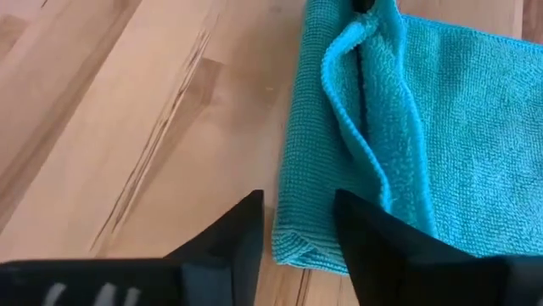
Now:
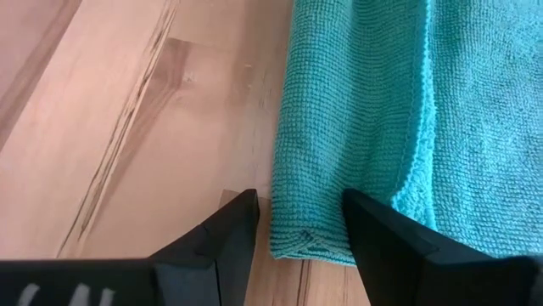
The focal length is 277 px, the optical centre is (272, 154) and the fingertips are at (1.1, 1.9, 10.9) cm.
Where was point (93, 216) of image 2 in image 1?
[127, 210]
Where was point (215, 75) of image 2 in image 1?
[241, 95]
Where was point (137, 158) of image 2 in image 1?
[167, 164]
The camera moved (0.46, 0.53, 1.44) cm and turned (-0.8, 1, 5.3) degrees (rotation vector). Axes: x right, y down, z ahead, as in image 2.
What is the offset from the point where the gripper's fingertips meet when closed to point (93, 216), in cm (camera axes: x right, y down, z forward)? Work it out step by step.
Same point in image 1: (127, 210)
Lens distortion: small
With the camera's turn undone = (127, 210) rotated by (0.8, -1, -5.3) degrees = (127, 220)
Disparity in x = 127 − 93 = 34 px
Pixels from centre = 127 − 272 = -145 px
Depth = (focal length × move right − pixels from centre × move ahead) / disparity = (277 × 0.46 − (-145) × 1.44) / 34 = (127.42 − (-208.8)) / 34 = 336.22 / 34 = 9.9 cm
Right of the camera = (x − centre x) × depth / focal length = (93 − 272) × 9.9 / 277 = -6.4 cm
Down from the camera = (y − centre y) × depth / focal length = (216 − 154) × 9.9 / 277 = 2.2 cm
From the fingertips = (right, down, depth) − fingertips = (-6.4, 2.2, 9.9) − (1.1, 1.9, 10.9) = (-7.5, 0.3, -1.0) cm
If I closed now, would that point be between the fingertips? no
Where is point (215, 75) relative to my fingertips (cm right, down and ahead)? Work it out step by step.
Same point in image 1: (241, 95)
Lens distortion: small
With the camera's turn undone = (241, 95) rotated by (0.8, -1, -5.3) degrees = (230, 94)
Disparity in y = 94 − 75 = 19 px
Pixels from centre = 94 − 154 = -60 px
Depth = (focal length × move down − pixels from centre × move ahead) / disparity = (277 × 0.53 − (-60) × 1.44) / 19 = (146.81 − (-86.4)) / 19 = 233.21 / 19 = 12.3 cm
Right of the camera = (x − centre x) × depth / focal length = (215 − 272) × 12.3 / 277 = -2.5 cm
Down from the camera = (y − centre y) × depth / focal length = (75 − 154) × 12.3 / 277 = -3.5 cm
From the fingertips = (right, down, depth) − fingertips = (-2.5, -3.5, 12.3) − (1.1, 1.9, 10.9) = (-3.6, -5.4, 1.4) cm
If I closed now, would that point be between the fingertips? no
